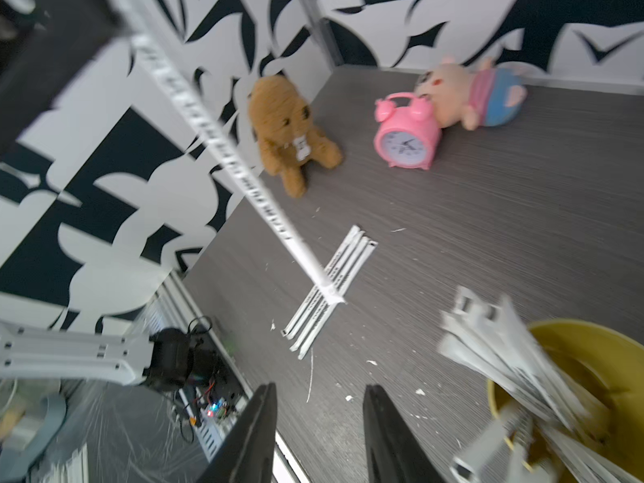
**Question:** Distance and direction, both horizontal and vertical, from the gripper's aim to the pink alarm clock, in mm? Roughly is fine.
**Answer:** Right: 136 mm and up: 30 mm

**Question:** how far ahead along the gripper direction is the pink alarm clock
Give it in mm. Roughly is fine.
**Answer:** Around 421 mm

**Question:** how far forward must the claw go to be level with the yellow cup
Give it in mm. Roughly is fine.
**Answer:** Around 102 mm

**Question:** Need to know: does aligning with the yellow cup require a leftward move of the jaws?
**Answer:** No

